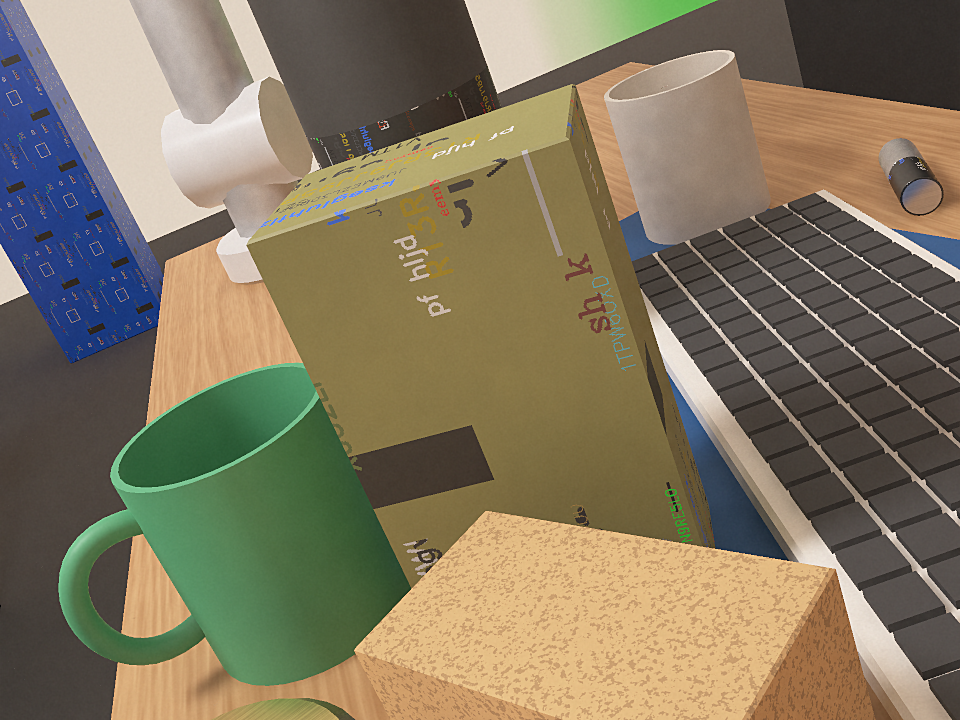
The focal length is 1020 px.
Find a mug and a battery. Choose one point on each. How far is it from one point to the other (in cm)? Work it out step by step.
Mug: pixel (688, 146), depth ≈ 57.9 cm
Battery: pixel (910, 177), depth ≈ 52.7 cm
Offset across the image ≈ 10.7 cm
Depth offset = 57.9 − 52.7 = 5.2 cm
Straight-line distance = √(offset across the image² + depth offset²) = √(10.7² + 5.2²) = 11.9 cm
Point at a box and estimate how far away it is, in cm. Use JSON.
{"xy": [484, 334], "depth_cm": 28.4}
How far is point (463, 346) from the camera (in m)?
0.287
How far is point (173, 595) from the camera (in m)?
0.458
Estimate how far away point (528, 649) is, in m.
0.225
